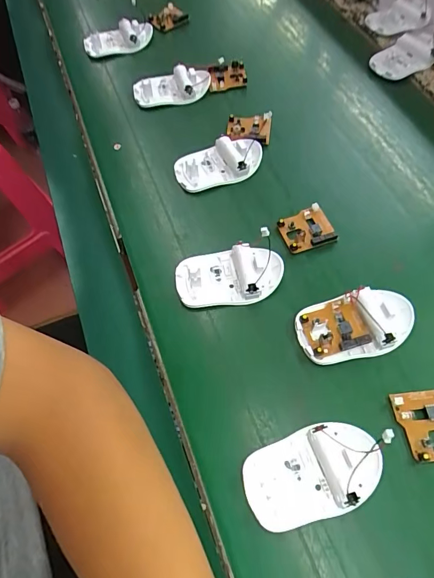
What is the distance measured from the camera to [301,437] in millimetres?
296

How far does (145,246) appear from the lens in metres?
0.394

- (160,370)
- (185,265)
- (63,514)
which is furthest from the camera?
(185,265)

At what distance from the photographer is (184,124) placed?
49.5 cm

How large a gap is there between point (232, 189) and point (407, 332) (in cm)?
22.5

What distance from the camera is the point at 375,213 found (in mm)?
407

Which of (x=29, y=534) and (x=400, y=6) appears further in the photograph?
(x=400, y=6)

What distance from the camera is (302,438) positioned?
295 mm

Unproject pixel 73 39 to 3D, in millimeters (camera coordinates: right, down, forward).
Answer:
(-213, -373, 590)

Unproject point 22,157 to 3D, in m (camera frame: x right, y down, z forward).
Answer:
(-0.415, -0.280, 0.844)

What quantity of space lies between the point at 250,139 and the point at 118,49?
278 mm

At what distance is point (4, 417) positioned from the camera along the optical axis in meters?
0.220

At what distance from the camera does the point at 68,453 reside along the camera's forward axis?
222mm

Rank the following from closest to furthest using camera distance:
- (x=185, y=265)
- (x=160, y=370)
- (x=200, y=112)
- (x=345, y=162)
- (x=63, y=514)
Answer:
(x=63, y=514) → (x=160, y=370) → (x=185, y=265) → (x=345, y=162) → (x=200, y=112)

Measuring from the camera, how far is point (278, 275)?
1.183ft

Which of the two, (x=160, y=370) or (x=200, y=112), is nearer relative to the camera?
(x=160, y=370)

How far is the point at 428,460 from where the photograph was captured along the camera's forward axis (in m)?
0.283

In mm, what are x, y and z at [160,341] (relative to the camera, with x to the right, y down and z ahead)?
(-50, 47, 354)

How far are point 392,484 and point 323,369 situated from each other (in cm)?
9.3

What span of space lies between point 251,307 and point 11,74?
26.36 inches

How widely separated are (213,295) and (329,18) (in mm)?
493

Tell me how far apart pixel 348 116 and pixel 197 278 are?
0.292 m
